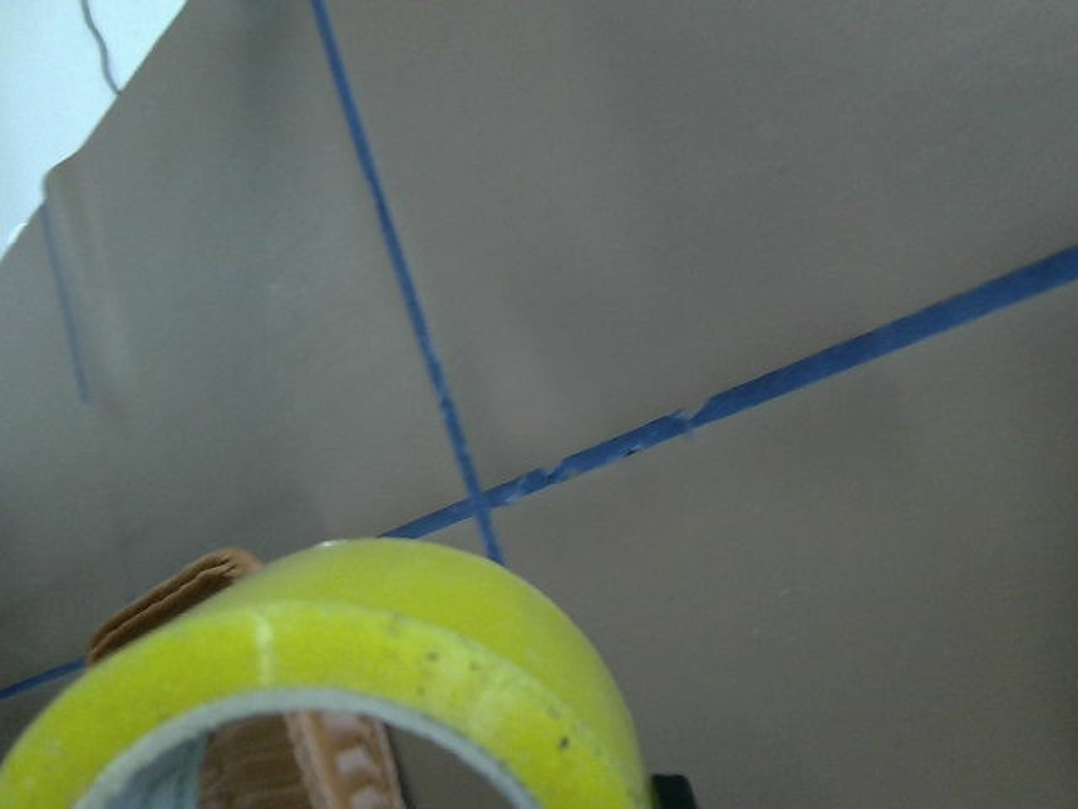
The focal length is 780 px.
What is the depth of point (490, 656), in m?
0.106
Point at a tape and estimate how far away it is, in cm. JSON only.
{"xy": [416, 636], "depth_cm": 10.5}
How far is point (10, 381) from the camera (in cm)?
77.4
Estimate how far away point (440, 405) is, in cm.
41.3
